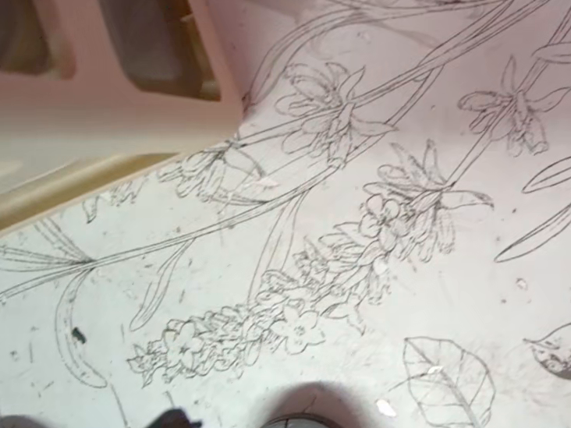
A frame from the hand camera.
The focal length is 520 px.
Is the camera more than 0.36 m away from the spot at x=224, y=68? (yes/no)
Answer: No
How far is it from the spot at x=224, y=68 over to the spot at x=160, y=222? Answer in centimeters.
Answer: Roughly 7.2 cm
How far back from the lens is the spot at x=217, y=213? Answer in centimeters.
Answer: Roughly 25.1 cm
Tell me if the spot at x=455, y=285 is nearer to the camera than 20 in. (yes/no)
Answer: Yes
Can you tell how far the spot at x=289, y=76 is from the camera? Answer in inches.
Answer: Roughly 9.2 in
